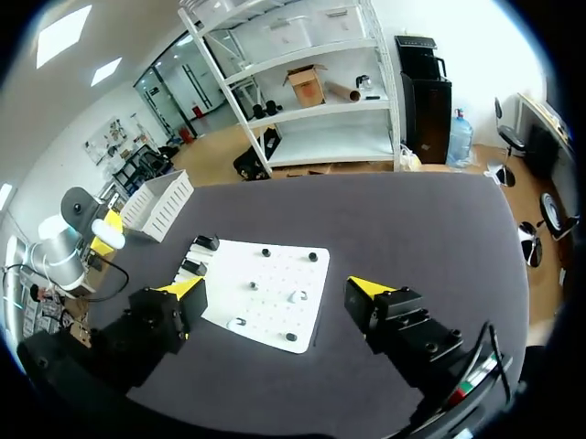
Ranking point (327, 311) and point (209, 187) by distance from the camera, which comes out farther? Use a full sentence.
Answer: Of point (327, 311) and point (209, 187), the more remote from the camera is point (209, 187).
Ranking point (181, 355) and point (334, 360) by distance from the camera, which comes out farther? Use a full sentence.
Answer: Of point (181, 355) and point (334, 360), the more remote from the camera is point (181, 355).
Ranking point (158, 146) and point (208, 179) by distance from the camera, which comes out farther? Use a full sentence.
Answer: Of point (158, 146) and point (208, 179), the more remote from the camera is point (158, 146).
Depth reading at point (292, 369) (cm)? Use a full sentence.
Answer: Looking through the camera, point (292, 369) is about 18.9 centimeters away.
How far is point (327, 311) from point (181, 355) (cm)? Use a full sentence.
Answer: Between point (327, 311) and point (181, 355), the distance is 26.6 centimeters.
